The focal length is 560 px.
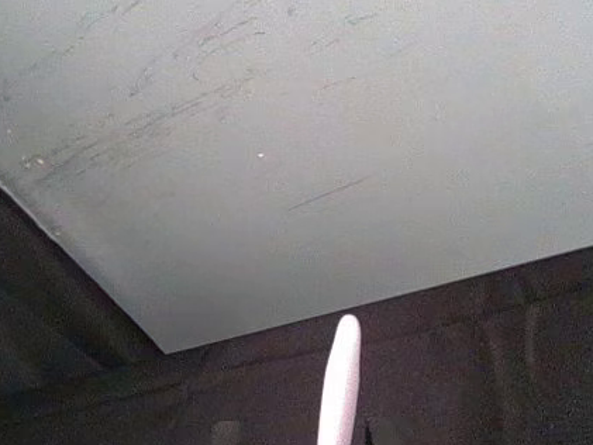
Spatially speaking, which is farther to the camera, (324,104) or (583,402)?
(324,104)

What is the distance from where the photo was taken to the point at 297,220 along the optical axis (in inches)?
31.38

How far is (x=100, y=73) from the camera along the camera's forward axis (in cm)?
71.6

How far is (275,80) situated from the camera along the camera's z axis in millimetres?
675

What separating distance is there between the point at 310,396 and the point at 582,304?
0.189m

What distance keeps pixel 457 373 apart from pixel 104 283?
29.99 inches

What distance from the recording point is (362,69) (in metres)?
0.647

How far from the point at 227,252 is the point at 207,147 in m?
0.187

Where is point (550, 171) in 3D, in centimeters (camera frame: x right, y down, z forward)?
(30.2, -6.1, 68.0)

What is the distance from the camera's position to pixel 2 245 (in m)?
0.856

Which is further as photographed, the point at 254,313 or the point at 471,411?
the point at 254,313

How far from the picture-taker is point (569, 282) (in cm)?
35.6

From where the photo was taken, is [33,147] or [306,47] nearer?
[306,47]

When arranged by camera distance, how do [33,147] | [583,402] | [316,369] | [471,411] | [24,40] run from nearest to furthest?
[583,402], [471,411], [316,369], [24,40], [33,147]

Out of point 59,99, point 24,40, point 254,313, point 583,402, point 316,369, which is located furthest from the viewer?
point 254,313

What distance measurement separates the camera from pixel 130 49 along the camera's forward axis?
687mm

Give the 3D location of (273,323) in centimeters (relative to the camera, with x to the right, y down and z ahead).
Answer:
(-3.9, 17.2, 94.1)

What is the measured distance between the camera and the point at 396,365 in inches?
14.95

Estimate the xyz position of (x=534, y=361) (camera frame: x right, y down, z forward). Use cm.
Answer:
(13.8, 8.1, 32.8)

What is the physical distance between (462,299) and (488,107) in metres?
0.329

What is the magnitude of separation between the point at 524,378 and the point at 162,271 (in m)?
0.694

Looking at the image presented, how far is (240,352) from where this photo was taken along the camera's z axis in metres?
0.480

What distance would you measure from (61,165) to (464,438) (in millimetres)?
713
